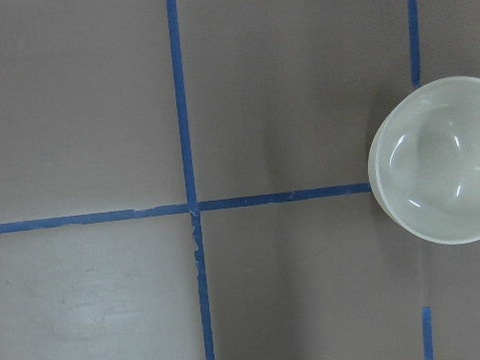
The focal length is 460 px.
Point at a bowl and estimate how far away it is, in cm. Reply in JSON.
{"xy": [432, 152], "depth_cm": 48.8}
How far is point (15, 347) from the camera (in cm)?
51.1
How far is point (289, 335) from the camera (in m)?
0.511
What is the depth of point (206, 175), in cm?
49.0
